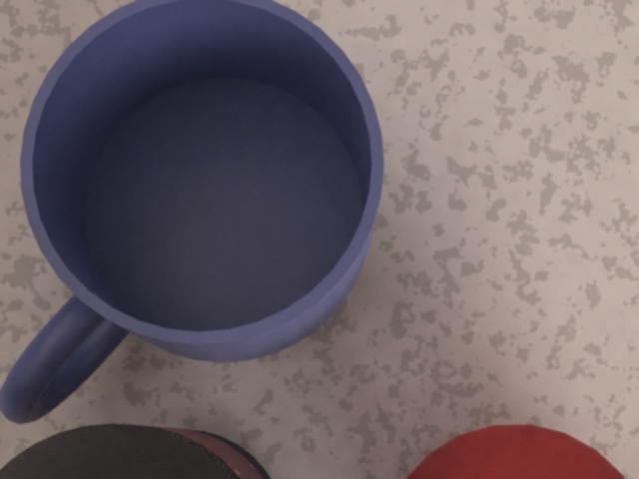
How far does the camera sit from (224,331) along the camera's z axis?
0.321 m

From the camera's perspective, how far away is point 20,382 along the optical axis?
0.332 m

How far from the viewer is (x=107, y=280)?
0.397 meters

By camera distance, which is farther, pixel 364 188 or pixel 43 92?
pixel 364 188

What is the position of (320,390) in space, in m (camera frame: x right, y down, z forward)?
(0.000, 0.044, 0.396)

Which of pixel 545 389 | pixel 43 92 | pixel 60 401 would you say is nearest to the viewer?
pixel 43 92

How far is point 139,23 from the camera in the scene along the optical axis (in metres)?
0.341

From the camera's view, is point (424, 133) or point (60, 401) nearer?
point (60, 401)

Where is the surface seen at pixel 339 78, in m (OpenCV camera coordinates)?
(0.005, -0.041, 0.340)

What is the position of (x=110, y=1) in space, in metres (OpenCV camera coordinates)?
(-0.064, -0.073, 0.414)

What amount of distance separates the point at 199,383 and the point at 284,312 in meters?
0.083

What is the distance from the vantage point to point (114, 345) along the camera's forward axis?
37.8cm

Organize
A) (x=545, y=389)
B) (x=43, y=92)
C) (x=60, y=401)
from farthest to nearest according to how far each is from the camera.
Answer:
(x=545, y=389) > (x=60, y=401) > (x=43, y=92)

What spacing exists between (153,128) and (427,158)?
0.083m

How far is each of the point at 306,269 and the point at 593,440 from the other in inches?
3.85

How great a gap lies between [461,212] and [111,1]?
0.125 meters

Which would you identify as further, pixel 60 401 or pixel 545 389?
pixel 545 389

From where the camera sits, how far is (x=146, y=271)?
1.304 ft

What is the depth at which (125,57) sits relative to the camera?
0.359 m

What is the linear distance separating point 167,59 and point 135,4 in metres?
0.045

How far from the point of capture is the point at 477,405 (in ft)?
1.298

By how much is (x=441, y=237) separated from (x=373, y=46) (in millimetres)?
62

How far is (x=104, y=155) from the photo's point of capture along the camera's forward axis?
403 mm
